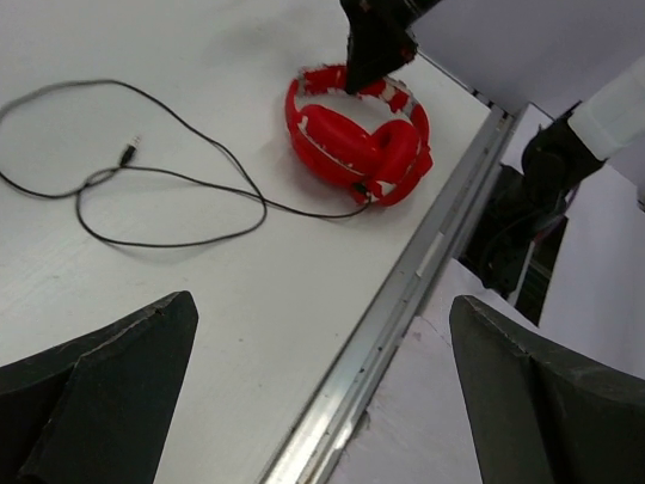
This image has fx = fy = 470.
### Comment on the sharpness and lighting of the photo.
The photo is evenly lit but somewhat soft and grainy.

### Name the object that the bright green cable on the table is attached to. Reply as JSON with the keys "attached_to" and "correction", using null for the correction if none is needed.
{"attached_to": "headphones", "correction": "The cable is black, not bright green."}

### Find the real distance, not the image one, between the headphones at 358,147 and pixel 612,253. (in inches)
Approx. 16.6in

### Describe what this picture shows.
A worn pair of over-ear headphones with a black cable lies on a white tabletop, with dark gripper fingers in the foreground and parts of other black and white equipment at the upper right.

